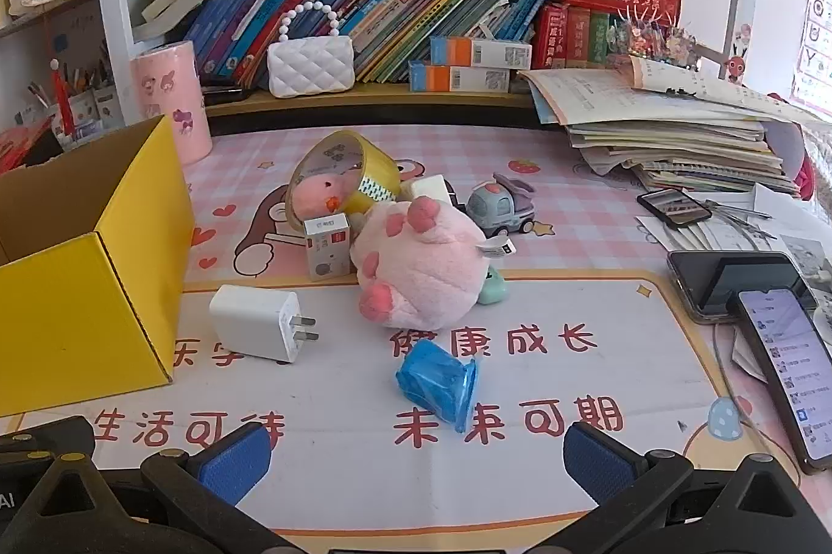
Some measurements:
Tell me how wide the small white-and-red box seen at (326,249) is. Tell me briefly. Best guess: 31 millimeters.
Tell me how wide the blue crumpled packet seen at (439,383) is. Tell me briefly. Best guess: 46 millimeters.
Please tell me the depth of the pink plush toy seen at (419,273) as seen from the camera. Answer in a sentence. That's 263 millimeters.
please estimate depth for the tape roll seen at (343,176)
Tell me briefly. Roughly 341 millimeters.
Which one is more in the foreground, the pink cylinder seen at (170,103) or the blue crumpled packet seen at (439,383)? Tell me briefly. The blue crumpled packet, it seems.
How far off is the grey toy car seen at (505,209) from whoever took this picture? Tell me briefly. Around 368 millimeters.
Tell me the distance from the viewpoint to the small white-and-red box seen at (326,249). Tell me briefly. 314 millimeters from the camera.
